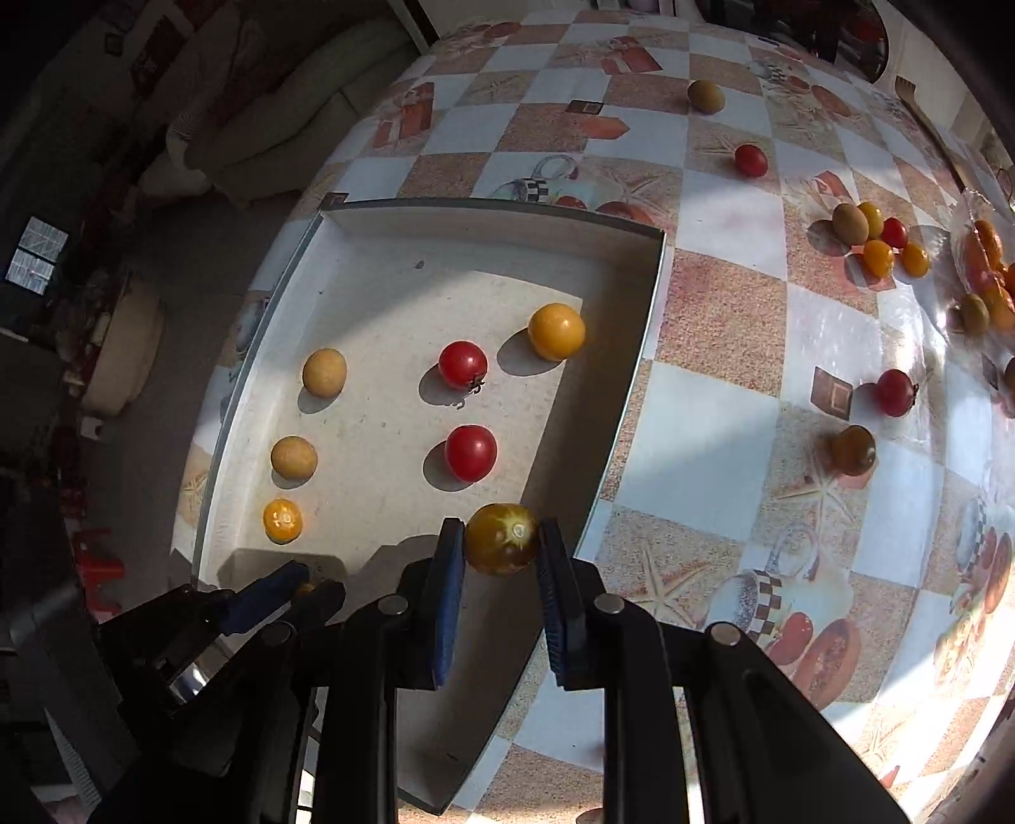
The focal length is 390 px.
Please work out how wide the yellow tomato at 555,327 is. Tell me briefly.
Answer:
The real-world width of the yellow tomato at 555,327 is close to 2.4 centimetres.
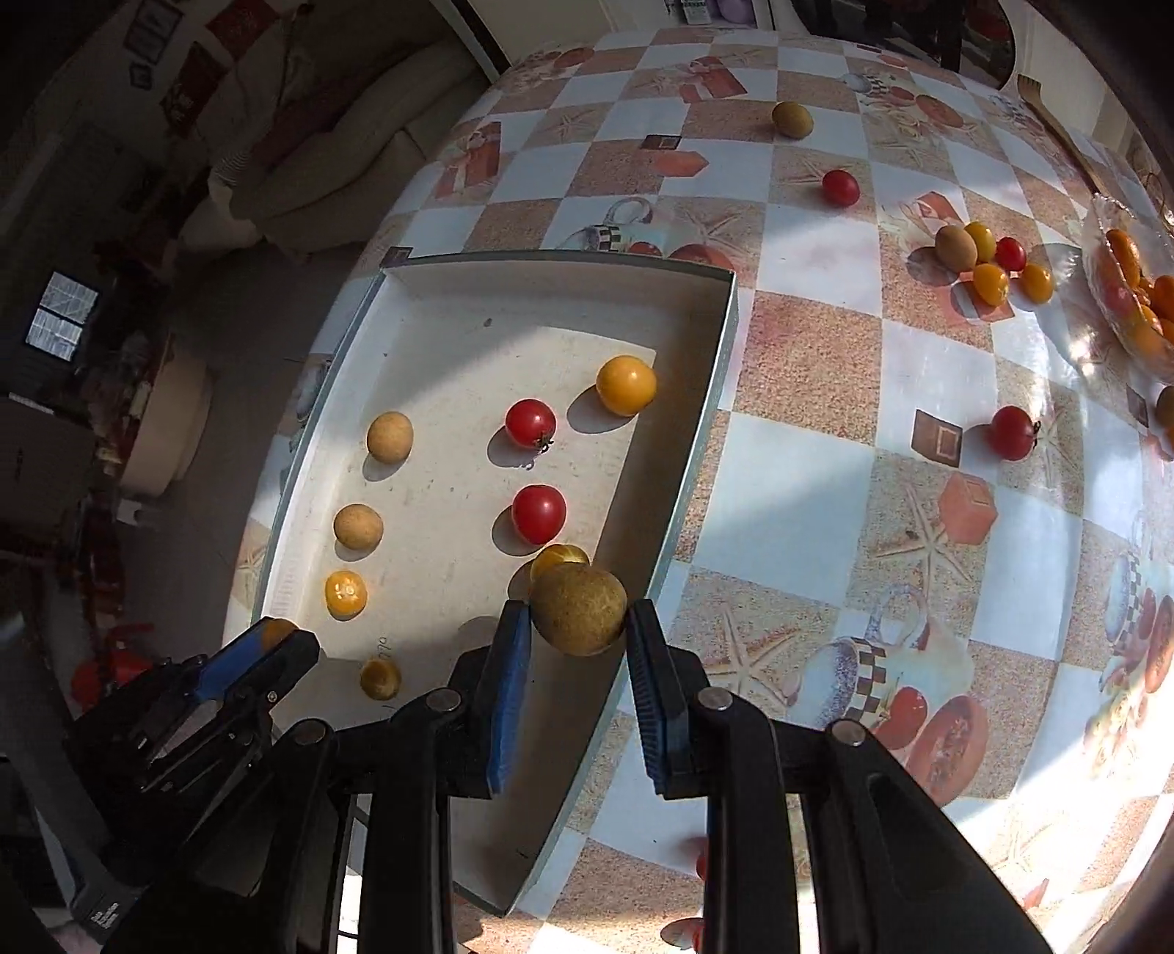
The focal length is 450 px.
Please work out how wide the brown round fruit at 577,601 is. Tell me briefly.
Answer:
The real-world width of the brown round fruit at 577,601 is close to 2.5 centimetres.
